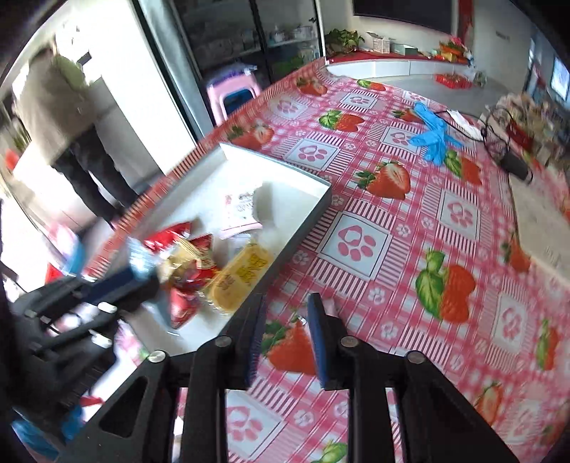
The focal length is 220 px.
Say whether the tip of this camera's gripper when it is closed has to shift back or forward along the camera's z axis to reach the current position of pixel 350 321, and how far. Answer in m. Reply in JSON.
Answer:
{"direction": "forward", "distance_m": 0.080}

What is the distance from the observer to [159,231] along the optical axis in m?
0.278

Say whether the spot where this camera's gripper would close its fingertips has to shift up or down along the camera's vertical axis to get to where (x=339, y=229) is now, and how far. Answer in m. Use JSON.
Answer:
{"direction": "up", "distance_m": 0.053}

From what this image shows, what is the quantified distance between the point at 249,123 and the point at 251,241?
0.886 feet

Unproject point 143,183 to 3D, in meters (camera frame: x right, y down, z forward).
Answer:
(-0.968, -0.409, 1.215)

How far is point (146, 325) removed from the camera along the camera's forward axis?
23.0 centimetres

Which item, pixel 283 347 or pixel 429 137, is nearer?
pixel 283 347

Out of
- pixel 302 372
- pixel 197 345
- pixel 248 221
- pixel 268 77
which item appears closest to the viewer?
pixel 302 372

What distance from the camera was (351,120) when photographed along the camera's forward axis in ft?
1.224

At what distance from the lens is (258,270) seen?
227 millimetres

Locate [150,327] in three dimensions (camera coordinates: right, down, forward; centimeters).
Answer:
(-17.5, 10.8, 22.9)

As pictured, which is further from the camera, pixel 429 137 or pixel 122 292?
pixel 429 137

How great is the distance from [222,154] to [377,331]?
34.4 centimetres

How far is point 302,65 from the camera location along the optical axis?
1.268m

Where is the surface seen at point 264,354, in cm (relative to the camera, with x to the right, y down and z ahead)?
(-2.3, 11.4, 20.6)

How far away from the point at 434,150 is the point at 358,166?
15.5 cm

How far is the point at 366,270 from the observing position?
0.761 ft

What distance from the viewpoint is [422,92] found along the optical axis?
145.5cm

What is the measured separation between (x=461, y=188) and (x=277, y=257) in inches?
12.16

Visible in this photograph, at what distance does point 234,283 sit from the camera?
0.705 ft

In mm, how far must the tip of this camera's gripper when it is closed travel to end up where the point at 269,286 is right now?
112

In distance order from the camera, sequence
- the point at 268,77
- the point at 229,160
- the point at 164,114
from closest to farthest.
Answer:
the point at 229,160 < the point at 164,114 < the point at 268,77

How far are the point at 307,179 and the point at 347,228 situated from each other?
80 millimetres

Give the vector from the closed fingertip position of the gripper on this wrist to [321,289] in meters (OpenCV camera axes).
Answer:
(0.036, 0.013, 0.101)

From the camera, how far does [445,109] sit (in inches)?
14.38

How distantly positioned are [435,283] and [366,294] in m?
0.088

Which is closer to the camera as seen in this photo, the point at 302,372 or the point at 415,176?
the point at 302,372
